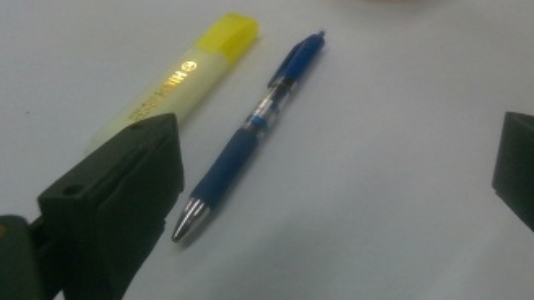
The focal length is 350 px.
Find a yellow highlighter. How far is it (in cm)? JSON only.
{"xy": [190, 77], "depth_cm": 18.1}
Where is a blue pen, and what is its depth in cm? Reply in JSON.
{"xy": [260, 122], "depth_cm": 17.1}
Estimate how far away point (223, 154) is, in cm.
15.6
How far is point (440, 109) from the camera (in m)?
0.19
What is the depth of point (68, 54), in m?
0.21
